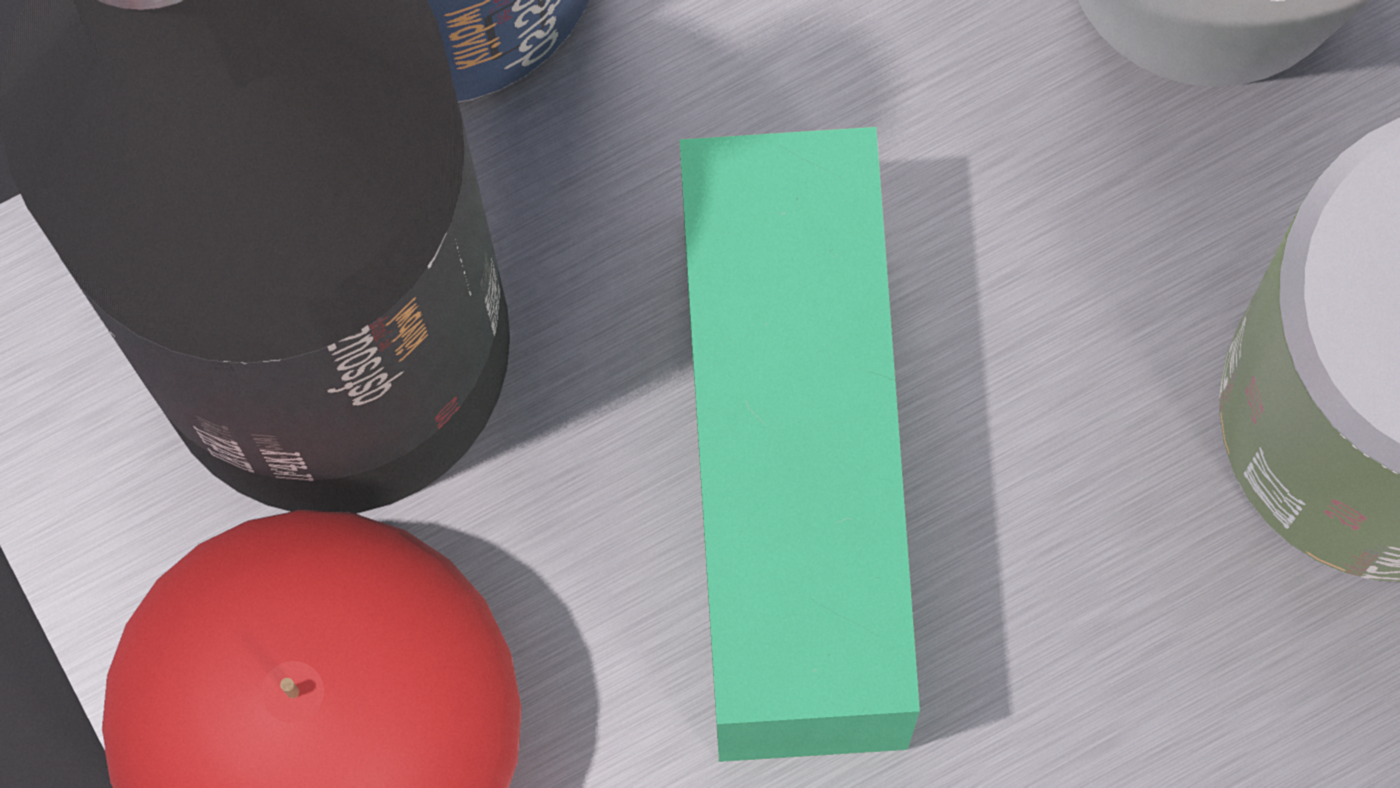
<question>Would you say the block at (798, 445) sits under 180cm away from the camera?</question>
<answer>yep</answer>
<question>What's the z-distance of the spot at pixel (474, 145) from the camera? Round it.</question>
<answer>about 90cm</answer>
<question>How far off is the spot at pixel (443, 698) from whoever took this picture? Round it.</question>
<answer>about 80cm</answer>
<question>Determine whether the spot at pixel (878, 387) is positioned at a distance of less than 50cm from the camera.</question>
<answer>nope</answer>
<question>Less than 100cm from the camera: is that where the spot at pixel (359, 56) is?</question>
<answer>yep</answer>
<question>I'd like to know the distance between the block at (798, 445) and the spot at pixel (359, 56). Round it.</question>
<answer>about 17cm</answer>
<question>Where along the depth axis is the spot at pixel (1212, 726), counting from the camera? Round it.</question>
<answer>about 87cm</answer>
